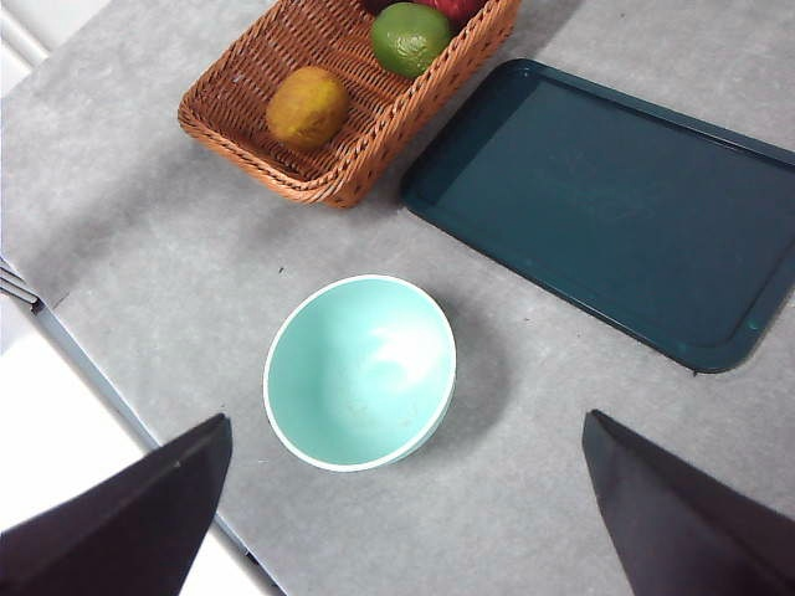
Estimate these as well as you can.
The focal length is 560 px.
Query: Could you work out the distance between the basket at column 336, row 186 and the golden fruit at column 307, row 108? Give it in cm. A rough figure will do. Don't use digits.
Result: ten centimetres
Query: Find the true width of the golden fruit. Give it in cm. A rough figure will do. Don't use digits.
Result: six centimetres
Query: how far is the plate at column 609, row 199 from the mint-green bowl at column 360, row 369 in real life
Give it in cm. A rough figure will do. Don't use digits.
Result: twenty-one centimetres
